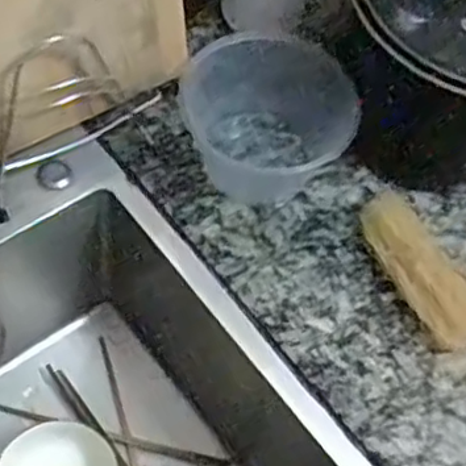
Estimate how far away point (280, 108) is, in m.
0.62
